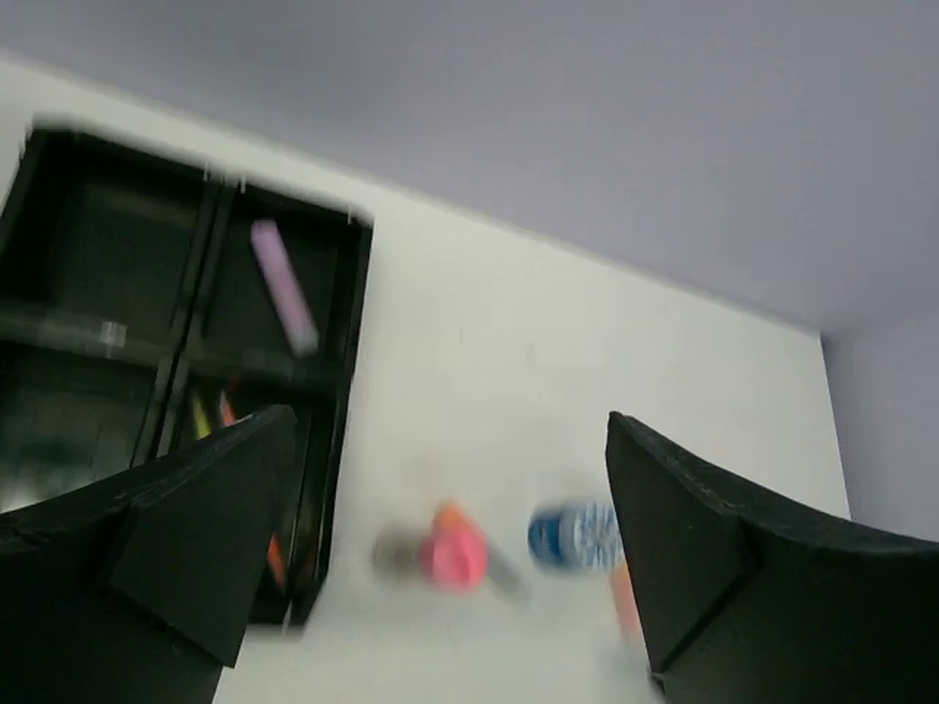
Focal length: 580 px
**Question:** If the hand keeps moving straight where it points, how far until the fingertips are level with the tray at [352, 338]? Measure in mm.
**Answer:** 212 millimetres.

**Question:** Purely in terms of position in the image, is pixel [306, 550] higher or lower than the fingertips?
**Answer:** Lower.

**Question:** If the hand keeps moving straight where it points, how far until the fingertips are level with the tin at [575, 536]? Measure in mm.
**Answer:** 114 millimetres.

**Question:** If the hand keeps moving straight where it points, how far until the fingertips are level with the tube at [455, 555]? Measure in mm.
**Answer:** 58 millimetres.

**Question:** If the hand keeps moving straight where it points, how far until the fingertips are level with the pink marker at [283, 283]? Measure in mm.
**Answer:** 282 millimetres.

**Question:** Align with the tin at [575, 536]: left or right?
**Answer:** Right.

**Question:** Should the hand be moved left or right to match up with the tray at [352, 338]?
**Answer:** Left.

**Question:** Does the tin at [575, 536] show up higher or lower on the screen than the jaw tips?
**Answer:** Lower.

